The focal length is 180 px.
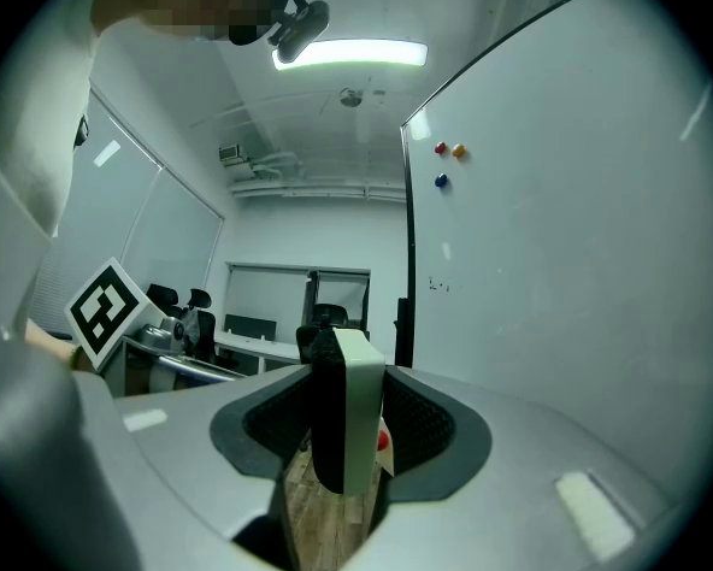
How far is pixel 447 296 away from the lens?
0.959 ft

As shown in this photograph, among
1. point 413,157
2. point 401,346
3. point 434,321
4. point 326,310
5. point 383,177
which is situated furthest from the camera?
point 383,177

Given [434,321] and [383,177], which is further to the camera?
[383,177]

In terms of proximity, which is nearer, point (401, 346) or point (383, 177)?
point (401, 346)

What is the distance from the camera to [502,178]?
0.710 feet

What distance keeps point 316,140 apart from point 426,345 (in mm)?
2800

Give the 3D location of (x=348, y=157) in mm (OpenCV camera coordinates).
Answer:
(-104, -1835, 2280)

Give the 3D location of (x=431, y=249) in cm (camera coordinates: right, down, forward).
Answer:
(14.8, -6.9, 34.0)

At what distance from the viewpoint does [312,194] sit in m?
2.27

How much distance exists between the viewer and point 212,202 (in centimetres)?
193.2

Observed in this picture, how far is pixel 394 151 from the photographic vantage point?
7.076 feet

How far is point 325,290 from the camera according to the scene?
2416 mm

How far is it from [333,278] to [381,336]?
0.98 metres

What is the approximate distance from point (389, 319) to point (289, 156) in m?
2.54

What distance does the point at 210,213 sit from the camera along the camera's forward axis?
1941 millimetres

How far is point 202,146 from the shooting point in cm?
152.0

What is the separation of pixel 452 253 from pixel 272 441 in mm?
334

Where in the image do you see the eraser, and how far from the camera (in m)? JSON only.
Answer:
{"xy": [354, 399], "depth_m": 0.091}
